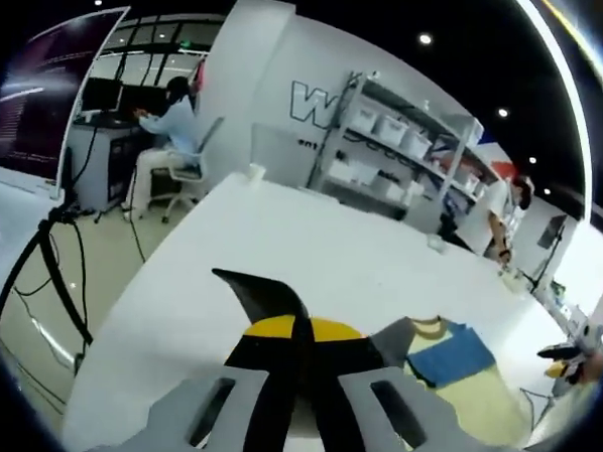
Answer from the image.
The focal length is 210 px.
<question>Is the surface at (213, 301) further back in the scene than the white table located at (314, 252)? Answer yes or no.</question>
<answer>no</answer>
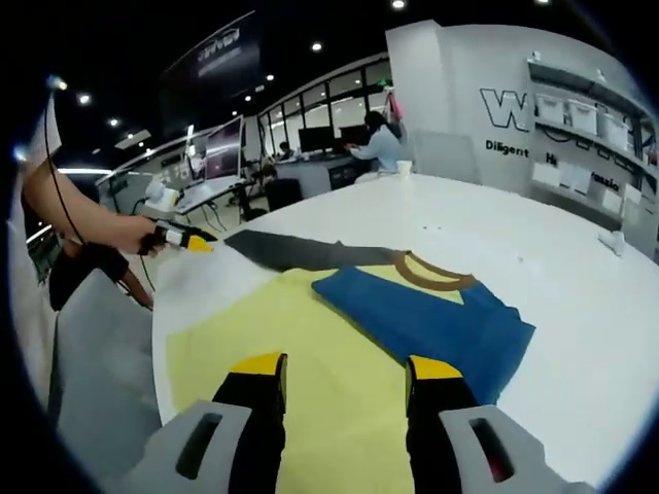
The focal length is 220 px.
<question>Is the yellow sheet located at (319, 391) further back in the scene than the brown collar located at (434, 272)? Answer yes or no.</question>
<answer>no</answer>
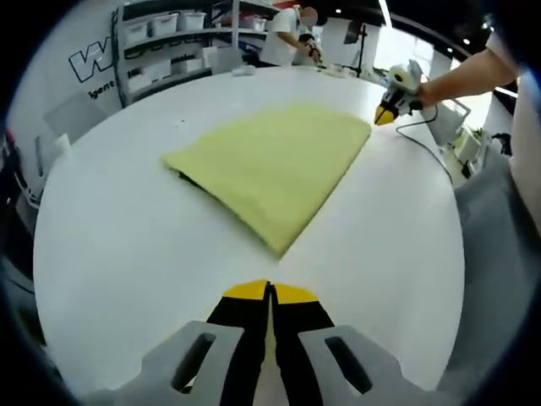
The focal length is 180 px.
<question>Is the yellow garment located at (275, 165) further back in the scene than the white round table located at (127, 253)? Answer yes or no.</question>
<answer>yes</answer>
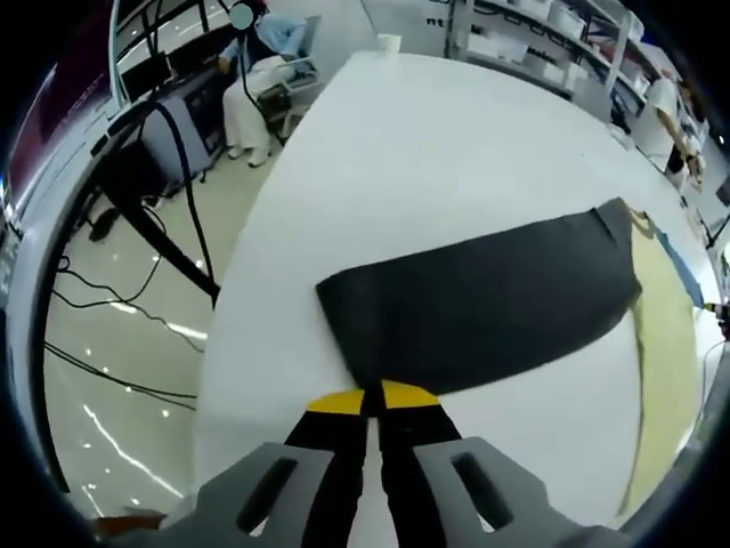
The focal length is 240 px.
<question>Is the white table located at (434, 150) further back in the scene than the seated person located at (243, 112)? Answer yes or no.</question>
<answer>no</answer>
